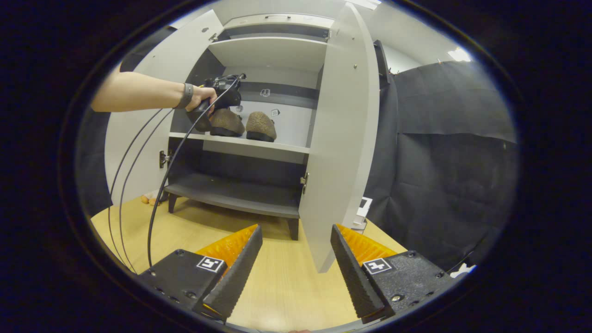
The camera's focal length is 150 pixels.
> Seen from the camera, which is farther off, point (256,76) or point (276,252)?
Point (256,76).
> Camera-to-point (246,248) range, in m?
0.096 m.
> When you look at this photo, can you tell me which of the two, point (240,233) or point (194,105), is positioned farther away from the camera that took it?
Point (194,105).
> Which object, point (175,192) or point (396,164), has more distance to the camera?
Point (396,164).
